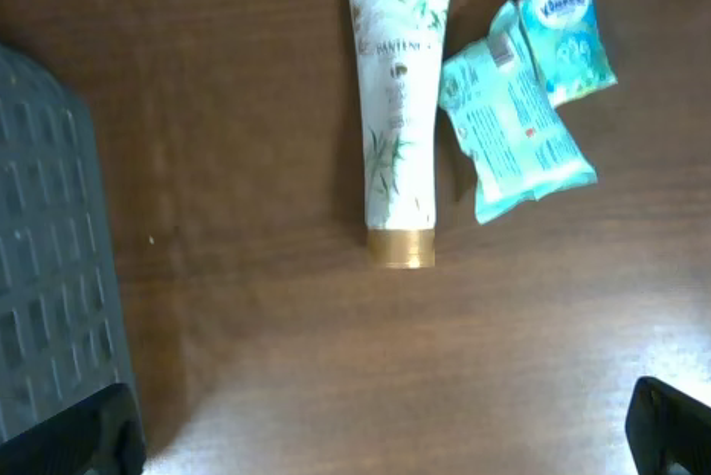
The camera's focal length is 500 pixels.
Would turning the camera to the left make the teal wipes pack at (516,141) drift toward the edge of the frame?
Yes

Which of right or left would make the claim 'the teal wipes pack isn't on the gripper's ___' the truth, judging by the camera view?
Left

